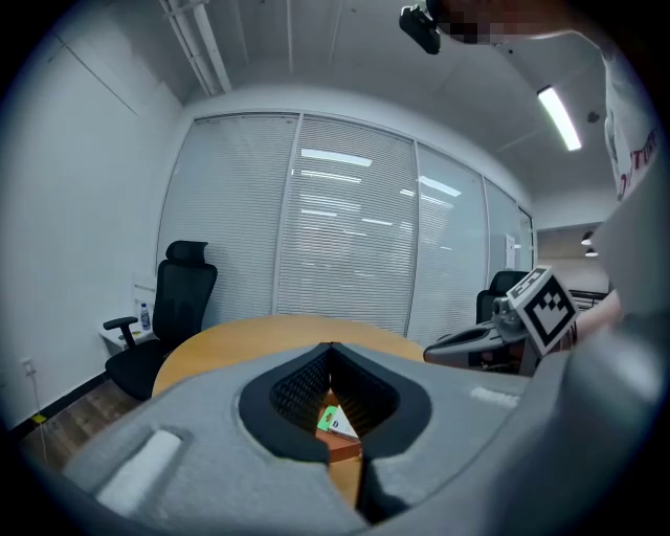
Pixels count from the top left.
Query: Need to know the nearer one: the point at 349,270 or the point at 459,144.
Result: The point at 349,270.
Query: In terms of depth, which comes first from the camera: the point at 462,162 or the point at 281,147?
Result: The point at 281,147.
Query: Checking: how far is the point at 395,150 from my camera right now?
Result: 123 centimeters.
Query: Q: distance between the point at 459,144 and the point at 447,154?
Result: 43 centimeters.
